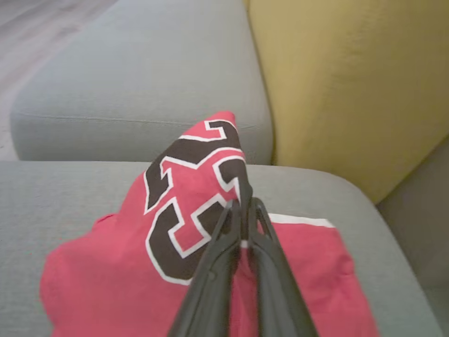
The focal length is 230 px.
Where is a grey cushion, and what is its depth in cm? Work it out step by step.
Position in the image: (157, 68)
Edge pixels: (33, 78), (262, 82)
Size in the image = √((262 - 33)² + (82 - 78)²) = 229 px
Actual size ≈ 52.3 cm
Depth = focal length × actual size / size in the image = 230 × 52.3 / 229 = 52.5 cm
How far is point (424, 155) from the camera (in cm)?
46.1
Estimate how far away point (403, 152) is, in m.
0.450
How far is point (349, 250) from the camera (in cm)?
28.6
